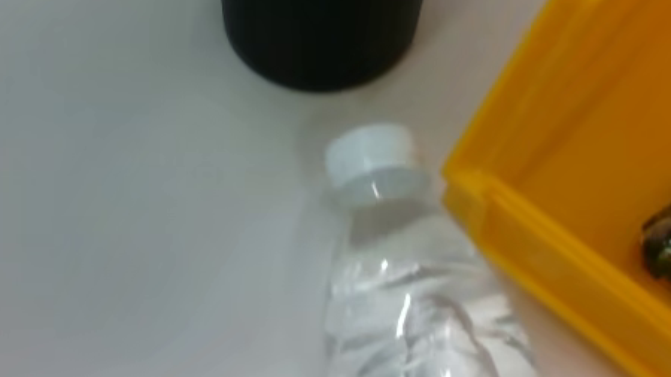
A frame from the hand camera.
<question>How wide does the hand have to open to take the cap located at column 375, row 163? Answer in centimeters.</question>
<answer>Somewhere near 3.1 centimeters.</answer>
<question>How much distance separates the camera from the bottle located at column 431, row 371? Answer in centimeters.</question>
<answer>Close to 25.3 centimeters.</answer>
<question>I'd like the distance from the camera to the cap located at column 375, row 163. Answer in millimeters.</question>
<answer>Approximately 292 millimeters.</answer>
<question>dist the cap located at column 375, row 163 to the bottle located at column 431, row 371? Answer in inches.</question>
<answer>Estimated: 2.7 inches.</answer>
